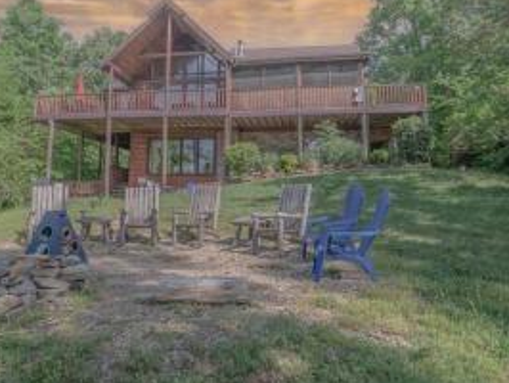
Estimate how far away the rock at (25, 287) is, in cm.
448.6
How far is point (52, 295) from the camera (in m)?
4.543
